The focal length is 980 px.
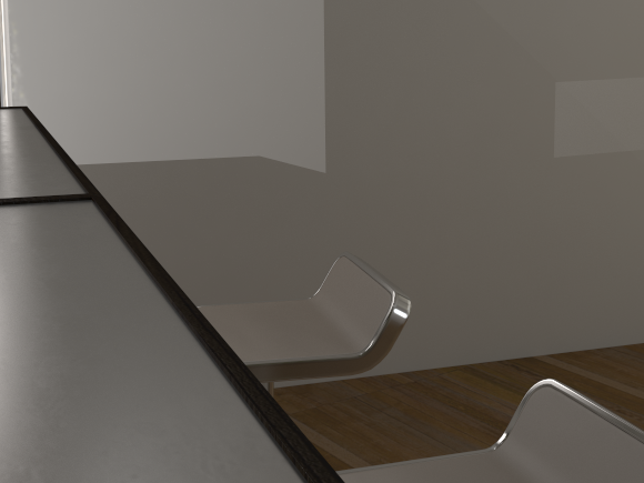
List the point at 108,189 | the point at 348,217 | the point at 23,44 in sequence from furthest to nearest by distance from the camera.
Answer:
the point at 348,217 → the point at 108,189 → the point at 23,44

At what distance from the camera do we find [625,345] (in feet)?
14.0

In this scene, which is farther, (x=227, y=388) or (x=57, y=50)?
(x=57, y=50)

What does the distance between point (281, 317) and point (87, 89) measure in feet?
4.87

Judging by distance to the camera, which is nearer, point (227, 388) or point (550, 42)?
point (227, 388)

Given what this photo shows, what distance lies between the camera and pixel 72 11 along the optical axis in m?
3.18

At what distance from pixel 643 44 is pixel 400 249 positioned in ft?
4.27

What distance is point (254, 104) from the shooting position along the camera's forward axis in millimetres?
3474

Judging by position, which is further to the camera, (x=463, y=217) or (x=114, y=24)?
(x=463, y=217)

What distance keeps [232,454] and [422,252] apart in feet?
10.8

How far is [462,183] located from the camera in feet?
12.6

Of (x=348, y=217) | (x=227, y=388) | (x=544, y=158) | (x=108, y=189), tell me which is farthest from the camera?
(x=544, y=158)

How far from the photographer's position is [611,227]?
13.5 feet

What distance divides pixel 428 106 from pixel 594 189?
0.84 m

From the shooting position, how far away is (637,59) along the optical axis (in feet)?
13.1

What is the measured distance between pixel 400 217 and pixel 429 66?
0.58 metres

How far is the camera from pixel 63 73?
10.6 ft

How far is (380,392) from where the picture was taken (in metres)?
3.72

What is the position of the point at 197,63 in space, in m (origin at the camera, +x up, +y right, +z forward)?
(0.62, -0.43, 3.37)

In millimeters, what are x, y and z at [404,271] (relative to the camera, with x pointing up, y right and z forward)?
(-113, 317, 3831)

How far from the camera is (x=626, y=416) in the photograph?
3.53 m

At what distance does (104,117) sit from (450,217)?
4.56ft

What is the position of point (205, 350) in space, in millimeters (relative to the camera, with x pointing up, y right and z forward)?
(-83, -89, 753)
